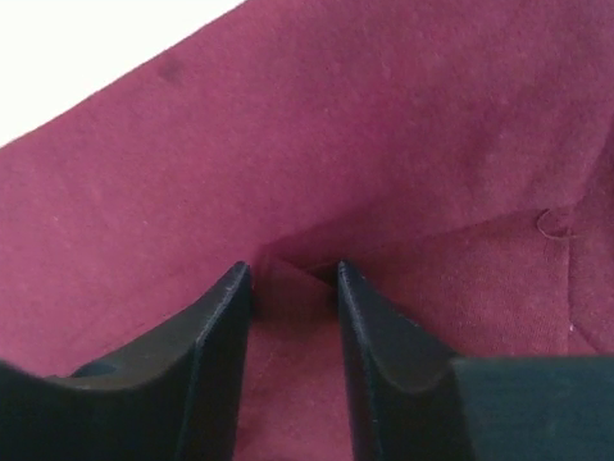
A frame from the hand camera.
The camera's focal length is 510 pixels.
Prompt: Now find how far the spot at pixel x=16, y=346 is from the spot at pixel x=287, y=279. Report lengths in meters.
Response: 0.135 m or so.

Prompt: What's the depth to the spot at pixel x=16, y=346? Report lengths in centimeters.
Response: It's roughly 21.9 cm from the lens.

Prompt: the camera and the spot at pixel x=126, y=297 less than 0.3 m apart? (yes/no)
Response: Yes.

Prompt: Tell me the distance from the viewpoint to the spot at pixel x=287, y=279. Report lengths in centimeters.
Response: It's roughly 16.6 cm from the lens.

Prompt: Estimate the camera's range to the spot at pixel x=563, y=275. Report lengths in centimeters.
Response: Roughly 14.8 cm from the viewpoint.

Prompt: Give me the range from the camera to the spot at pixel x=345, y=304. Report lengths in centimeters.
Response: 11.9 cm from the camera.

